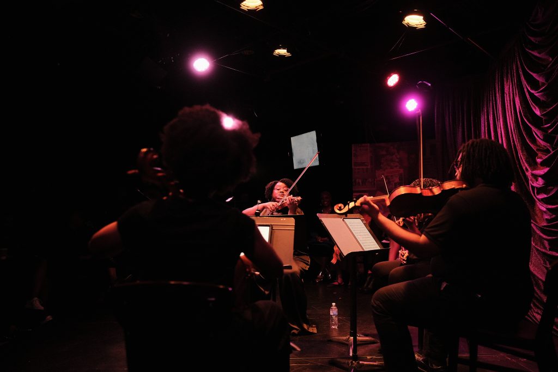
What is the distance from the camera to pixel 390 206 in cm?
255

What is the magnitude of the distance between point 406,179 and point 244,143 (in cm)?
630

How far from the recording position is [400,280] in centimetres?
316

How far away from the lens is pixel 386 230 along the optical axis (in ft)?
7.60

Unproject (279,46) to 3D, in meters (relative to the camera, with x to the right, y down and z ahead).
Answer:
(0.01, -2.18, 6.35)

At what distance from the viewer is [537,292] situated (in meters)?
4.21

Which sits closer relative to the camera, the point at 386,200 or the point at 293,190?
the point at 386,200

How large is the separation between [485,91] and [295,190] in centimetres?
277

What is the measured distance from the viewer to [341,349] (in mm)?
3611

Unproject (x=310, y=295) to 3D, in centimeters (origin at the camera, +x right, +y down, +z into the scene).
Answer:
(47, 165, 616)

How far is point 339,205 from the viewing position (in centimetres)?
280

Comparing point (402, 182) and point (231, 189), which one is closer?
point (231, 189)

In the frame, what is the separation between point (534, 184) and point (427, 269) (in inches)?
70.0

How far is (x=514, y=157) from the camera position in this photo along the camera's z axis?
444 centimetres

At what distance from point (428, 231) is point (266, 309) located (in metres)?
0.96

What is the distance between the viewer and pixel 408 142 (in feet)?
24.6

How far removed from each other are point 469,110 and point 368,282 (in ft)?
9.71

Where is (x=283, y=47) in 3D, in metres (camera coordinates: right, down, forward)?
(0.07, -2.17, 6.38)

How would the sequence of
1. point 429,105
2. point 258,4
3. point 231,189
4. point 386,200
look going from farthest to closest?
point 429,105 > point 258,4 > point 386,200 > point 231,189

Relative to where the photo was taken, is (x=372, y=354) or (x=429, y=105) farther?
(x=429, y=105)

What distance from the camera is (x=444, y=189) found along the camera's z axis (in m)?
2.47

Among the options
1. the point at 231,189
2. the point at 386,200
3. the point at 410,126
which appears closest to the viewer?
the point at 231,189

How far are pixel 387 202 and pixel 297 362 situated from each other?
1.60 meters
